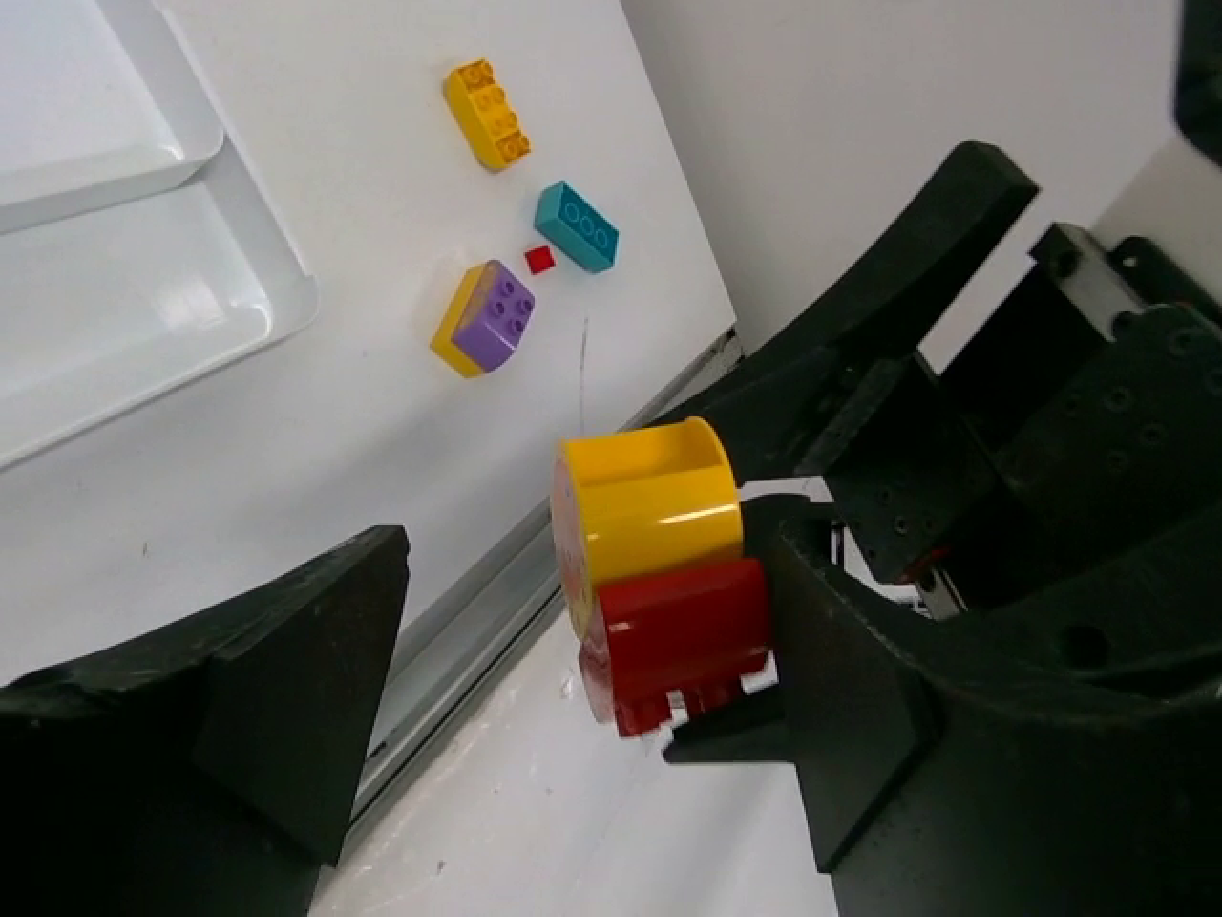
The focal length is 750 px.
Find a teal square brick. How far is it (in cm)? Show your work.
Location: (569, 224)
Endpoints: (541, 197), (613, 262)
Size in the image = sqrt((613 - 541)^2 + (262 - 197)^2) = 97 px
True size: about 6.8 cm
Distance = focal length * true size / size in the image = 750 * 6.8 / 97 = 52.6 cm
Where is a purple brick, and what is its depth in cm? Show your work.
Location: (493, 319)
Endpoints: (473, 361), (515, 277)
Size in the image = sqrt((515 - 473)^2 + (361 - 277)^2) = 94 px
True size: about 5.5 cm
Distance = focal length * true size / size in the image = 750 * 5.5 / 94 = 43.9 cm
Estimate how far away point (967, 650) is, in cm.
8.8
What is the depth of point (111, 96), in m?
0.32
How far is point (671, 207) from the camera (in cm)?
65.9
